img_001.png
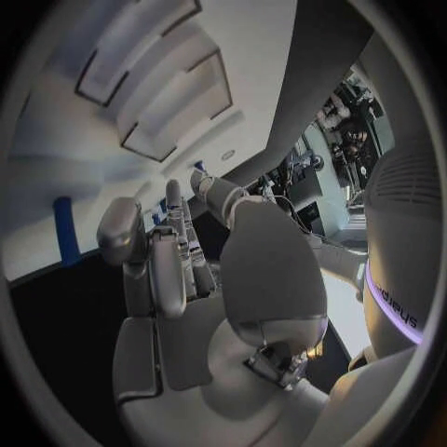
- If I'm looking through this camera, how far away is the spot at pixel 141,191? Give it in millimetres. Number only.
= 141
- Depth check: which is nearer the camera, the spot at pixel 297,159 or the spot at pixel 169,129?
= spot at pixel 169,129
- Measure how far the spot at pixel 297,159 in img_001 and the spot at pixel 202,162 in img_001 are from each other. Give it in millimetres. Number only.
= 1466
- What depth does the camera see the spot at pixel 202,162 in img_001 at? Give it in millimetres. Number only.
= 158
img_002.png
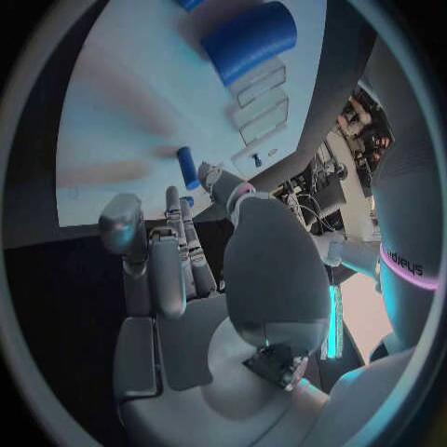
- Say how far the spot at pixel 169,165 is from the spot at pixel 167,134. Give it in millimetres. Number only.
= 46
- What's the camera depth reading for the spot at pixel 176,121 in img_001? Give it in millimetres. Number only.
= 67
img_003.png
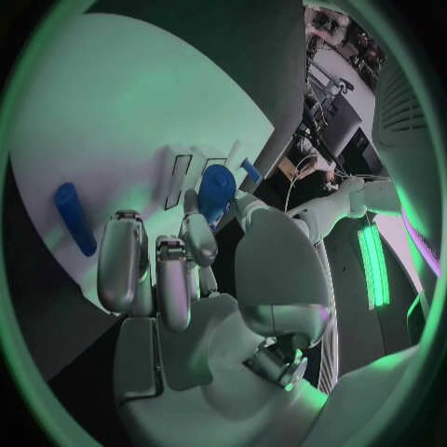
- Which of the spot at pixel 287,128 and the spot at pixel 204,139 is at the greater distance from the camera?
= spot at pixel 287,128
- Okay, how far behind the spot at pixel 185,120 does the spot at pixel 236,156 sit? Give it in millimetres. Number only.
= 116
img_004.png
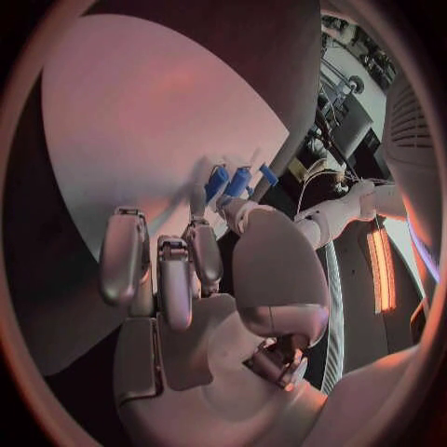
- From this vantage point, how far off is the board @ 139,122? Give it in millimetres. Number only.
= 52
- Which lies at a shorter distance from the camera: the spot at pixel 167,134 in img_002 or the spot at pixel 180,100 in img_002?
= spot at pixel 180,100 in img_002
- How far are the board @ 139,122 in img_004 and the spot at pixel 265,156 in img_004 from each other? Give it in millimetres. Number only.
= 247
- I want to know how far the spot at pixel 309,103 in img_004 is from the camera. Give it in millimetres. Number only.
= 232
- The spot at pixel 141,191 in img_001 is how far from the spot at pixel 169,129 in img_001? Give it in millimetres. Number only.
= 101
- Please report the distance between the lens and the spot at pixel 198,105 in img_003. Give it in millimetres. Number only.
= 89
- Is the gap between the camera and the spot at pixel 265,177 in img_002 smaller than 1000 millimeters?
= yep
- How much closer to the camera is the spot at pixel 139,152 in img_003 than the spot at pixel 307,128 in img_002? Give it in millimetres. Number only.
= 135
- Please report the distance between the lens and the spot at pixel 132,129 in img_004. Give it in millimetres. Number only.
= 51
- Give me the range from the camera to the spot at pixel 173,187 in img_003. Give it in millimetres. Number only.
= 117
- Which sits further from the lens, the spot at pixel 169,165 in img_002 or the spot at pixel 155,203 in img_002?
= spot at pixel 155,203 in img_002
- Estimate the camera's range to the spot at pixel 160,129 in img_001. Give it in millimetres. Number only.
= 65
